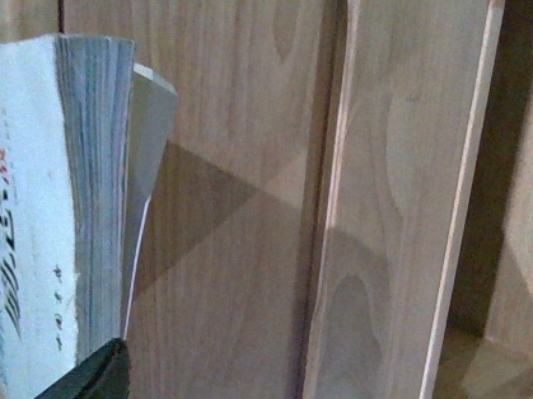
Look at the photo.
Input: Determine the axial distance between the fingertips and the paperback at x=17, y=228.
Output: about 71 mm
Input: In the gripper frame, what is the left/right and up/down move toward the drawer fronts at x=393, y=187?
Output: right: 63 mm, then down: 73 mm
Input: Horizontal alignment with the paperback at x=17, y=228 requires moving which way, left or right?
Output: left
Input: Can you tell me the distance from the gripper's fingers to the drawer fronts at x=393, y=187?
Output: about 269 mm
